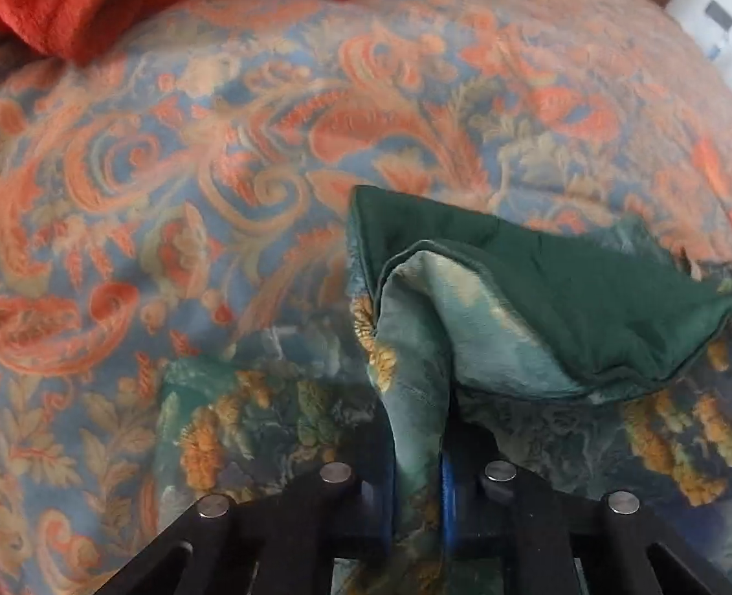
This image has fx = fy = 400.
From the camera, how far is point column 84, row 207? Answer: Approximately 0.165 meters.
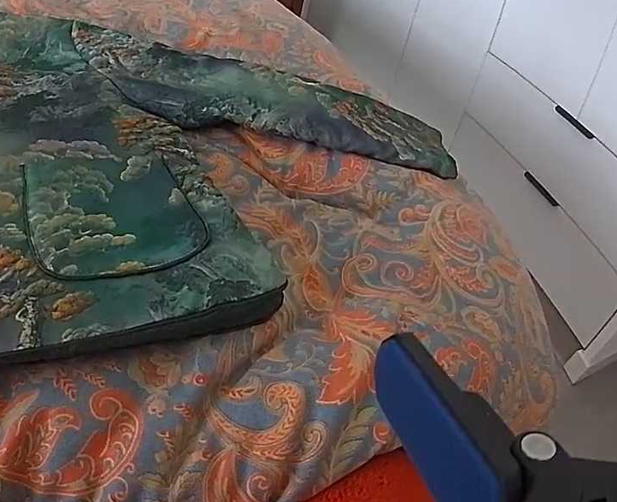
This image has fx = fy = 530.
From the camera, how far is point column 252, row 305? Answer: Approximately 0.388 meters.
